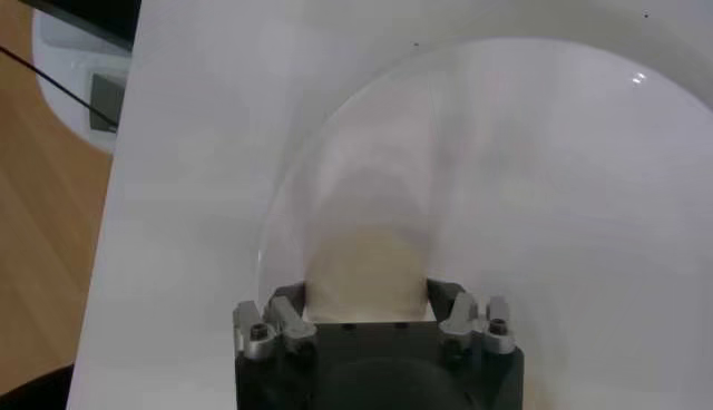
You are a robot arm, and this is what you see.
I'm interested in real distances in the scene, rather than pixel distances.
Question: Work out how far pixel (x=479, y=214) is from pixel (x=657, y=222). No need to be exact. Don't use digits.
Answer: Twelve centimetres.

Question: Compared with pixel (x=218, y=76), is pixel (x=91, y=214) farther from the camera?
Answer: Yep.

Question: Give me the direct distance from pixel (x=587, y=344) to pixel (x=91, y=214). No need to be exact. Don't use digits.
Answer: One hundred twenty-six centimetres.

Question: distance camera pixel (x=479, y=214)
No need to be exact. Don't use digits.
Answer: Twenty-five centimetres.

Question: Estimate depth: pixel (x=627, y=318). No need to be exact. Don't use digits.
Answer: Twenty-four centimetres.

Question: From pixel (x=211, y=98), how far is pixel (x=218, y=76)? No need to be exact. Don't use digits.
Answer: Two centimetres.

